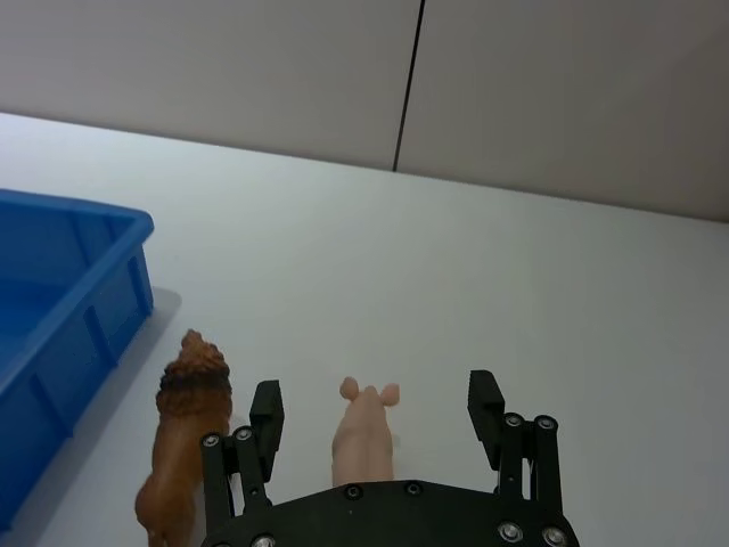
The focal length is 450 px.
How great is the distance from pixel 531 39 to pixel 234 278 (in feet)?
1.212

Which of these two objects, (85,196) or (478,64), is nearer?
(85,196)

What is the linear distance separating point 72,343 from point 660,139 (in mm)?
569

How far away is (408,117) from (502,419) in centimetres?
41.8

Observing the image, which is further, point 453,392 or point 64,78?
point 64,78

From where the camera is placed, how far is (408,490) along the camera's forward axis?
112 millimetres

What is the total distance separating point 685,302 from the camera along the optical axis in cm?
40.2

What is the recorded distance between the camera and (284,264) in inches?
14.89

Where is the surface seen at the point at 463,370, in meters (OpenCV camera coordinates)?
(0.070, 0.067, 0.310)

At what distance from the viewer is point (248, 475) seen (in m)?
0.133

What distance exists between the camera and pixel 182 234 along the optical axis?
39.4cm

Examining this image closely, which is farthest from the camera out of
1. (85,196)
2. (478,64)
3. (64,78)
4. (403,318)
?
(64,78)

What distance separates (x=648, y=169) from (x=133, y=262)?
0.533 meters

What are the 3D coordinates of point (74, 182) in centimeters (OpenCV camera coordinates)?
(-28.2, -8.9, 43.6)

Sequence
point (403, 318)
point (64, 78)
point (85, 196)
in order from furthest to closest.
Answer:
point (64, 78) > point (85, 196) > point (403, 318)

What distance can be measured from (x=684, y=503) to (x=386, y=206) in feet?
1.100

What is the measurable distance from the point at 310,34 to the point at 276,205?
0.183m

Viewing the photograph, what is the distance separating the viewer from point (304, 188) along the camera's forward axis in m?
0.479

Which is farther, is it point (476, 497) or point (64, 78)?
point (64, 78)

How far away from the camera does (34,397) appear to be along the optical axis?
0.665 ft

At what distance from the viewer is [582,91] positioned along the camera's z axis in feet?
1.527

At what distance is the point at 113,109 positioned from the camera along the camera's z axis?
0.528m

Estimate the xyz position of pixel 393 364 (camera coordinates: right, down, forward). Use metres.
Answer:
(0.021, 0.062, 0.308)
